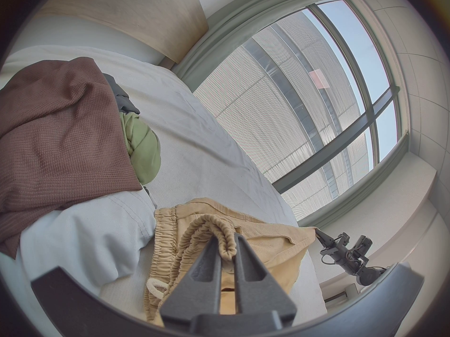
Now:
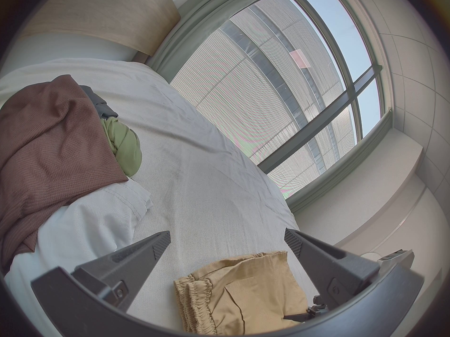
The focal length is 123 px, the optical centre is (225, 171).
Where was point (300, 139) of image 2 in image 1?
[316, 162]
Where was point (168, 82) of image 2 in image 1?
[191, 91]
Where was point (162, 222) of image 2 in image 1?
hidden
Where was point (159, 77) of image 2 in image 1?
[183, 84]
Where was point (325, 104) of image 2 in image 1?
[341, 126]
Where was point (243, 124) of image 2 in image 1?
[262, 141]
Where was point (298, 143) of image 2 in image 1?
[314, 165]
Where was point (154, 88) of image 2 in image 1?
[178, 94]
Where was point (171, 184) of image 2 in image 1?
[190, 199]
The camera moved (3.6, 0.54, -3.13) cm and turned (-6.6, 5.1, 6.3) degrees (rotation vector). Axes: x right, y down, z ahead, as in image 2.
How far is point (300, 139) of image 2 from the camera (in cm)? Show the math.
In image 1: (316, 162)
Lens distortion: too large to triangulate
Depth: about 124.9 cm
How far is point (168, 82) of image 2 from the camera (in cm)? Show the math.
In image 1: (191, 91)
Lens distortion: too large to triangulate
Depth: about 81.7 cm
